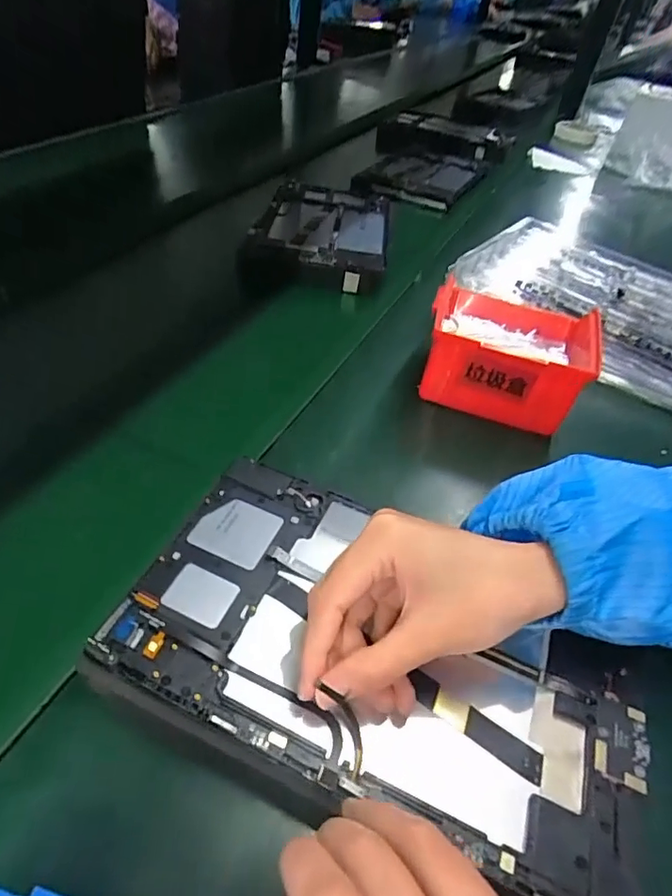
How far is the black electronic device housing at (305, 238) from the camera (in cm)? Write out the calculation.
Edges: (239, 249), (387, 248)
Actual size ≈ 18.0 cm
Apparent size = √((387 − 239)² + (249 − 248)²) = 148 px
Focal length ≈ 520 px
Depth = focal length × actual size / apparent size = 520 × 18.0 / 148 = 63.2 cm
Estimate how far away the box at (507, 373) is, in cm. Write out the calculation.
Edges: (432, 330), (601, 371)
Actual size ≈ 14.9 cm
Apparent size = √((601 − 432)² + (371 − 330)²) = 174 px
Depth = focal length × actual size / apparent size = 520 × 14.9 / 174 = 44.5 cm
